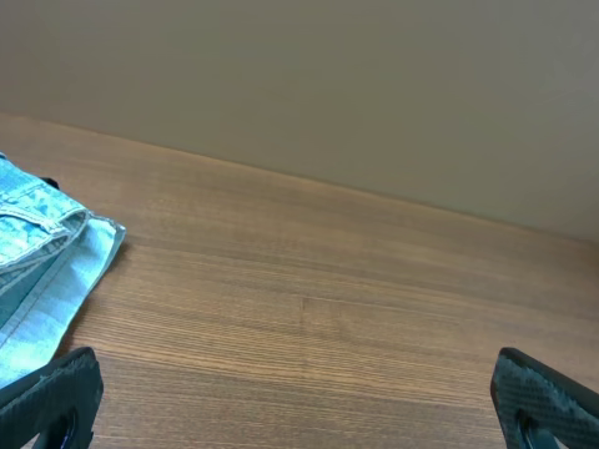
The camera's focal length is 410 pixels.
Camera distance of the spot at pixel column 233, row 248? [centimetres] 42.4 centimetres from the camera.
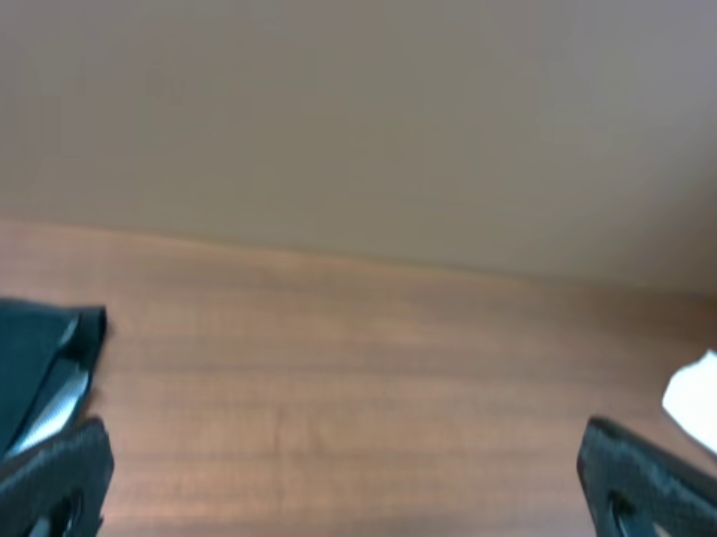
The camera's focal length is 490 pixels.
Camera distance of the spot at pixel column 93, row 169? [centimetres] 54.5 centimetres from the camera.
